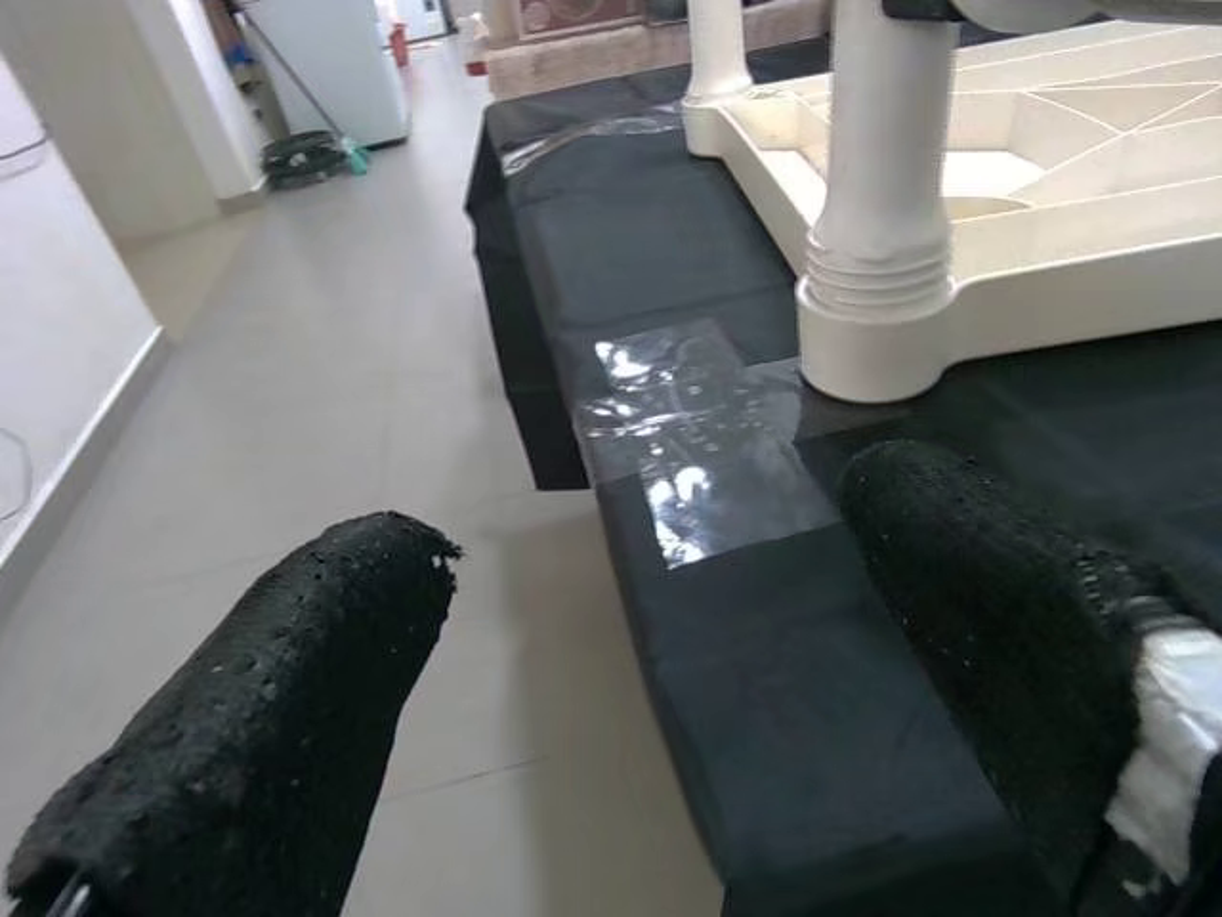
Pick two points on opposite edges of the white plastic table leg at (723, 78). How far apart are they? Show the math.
Real size ~ 3.9 cm
Edge pixels: (691, 76), (750, 80)
Size in pixels = sqrt((750 - 691)**2 + (80 - 76)**2) = 59 px
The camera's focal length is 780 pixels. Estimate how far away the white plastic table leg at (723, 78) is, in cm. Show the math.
Distance from the camera = focal length * real size / size in pixels = 780 * 3.9 / 59 = 51.6 cm
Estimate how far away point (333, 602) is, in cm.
7.6
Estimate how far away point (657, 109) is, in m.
0.66
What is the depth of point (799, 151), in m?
0.48
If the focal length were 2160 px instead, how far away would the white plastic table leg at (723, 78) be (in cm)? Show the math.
Distance from the camera = focal length * real size / size in pixels = 2160 * 3.9 / 59 = 142.8 cm
